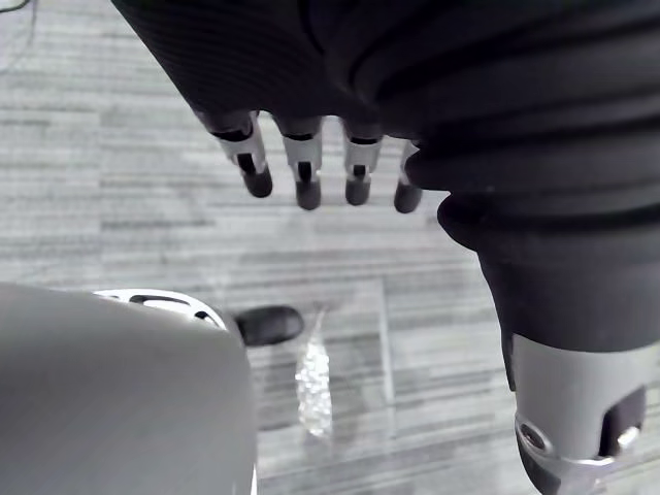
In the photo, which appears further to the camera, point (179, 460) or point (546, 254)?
point (179, 460)

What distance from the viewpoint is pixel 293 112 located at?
0.099 meters

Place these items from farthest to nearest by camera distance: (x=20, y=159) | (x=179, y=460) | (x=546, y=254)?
1. (x=20, y=159)
2. (x=179, y=460)
3. (x=546, y=254)

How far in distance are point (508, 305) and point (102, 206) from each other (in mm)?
646

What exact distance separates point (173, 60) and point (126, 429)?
103 mm

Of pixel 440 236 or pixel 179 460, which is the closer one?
pixel 179 460

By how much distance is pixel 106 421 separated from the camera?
87mm

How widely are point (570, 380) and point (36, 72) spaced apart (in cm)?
82.8

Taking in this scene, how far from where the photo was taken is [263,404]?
1.800 feet

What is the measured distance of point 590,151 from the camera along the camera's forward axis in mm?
46

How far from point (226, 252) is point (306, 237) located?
14.9 cm

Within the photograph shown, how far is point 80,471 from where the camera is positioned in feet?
0.250

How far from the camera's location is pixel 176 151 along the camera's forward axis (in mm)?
572

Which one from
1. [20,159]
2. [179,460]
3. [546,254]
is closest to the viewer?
[546,254]

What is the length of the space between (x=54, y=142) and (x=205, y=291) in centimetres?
35.8

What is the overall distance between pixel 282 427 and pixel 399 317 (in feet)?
0.969

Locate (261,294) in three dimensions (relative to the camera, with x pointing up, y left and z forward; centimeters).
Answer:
(-6.8, 14.1, 57.0)

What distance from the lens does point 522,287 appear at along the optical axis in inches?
2.54

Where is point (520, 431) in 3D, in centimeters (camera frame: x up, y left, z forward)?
(-6.5, -6.8, 11.8)

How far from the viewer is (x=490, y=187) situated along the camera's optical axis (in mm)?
57

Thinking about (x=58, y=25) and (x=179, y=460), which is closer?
(x=179, y=460)

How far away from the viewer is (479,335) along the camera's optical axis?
2.194ft

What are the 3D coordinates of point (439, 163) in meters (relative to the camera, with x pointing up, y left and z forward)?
(0.019, -0.020, 0.062)
